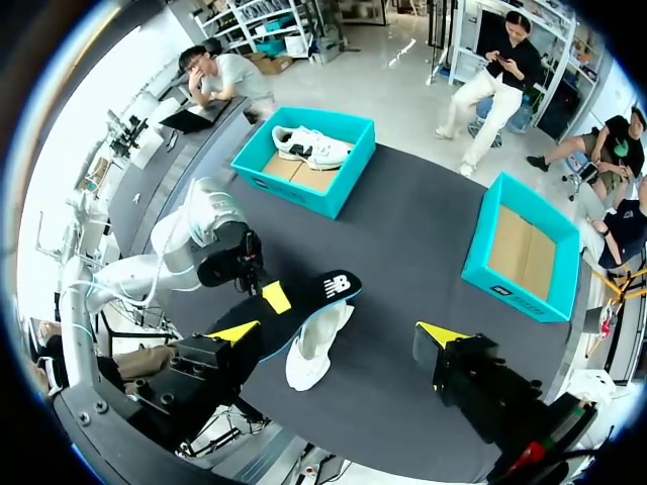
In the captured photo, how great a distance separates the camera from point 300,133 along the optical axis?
0.610 metres

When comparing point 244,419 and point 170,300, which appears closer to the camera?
point 170,300

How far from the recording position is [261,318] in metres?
0.247

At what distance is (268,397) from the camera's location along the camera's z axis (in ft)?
1.664

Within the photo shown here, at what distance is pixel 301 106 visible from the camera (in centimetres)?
196.0

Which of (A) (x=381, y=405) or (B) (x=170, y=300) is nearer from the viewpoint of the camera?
(A) (x=381, y=405)

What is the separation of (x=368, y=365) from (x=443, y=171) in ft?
2.074

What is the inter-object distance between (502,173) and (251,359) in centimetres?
66.1

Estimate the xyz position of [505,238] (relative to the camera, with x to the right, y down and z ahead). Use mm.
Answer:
(514, -30, 508)

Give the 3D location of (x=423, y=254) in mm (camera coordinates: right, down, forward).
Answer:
(230, 15, 552)

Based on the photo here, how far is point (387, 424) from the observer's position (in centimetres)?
43.3

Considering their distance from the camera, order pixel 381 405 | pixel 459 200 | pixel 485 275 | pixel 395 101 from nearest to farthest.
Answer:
pixel 485 275
pixel 381 405
pixel 459 200
pixel 395 101

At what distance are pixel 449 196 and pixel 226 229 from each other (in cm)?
60.4

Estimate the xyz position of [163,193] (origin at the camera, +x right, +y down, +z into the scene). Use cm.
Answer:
(-100.5, -31.5, 87.1)

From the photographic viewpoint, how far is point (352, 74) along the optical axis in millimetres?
2029

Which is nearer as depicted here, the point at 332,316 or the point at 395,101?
the point at 332,316

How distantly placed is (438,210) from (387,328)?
0.368 meters

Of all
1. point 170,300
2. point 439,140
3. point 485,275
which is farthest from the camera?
point 439,140

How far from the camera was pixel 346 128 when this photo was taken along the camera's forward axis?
0.620 metres

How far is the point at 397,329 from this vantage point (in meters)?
0.511

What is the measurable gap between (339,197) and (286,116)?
421 mm

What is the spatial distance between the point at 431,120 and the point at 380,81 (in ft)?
2.946

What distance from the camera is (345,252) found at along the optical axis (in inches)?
23.31
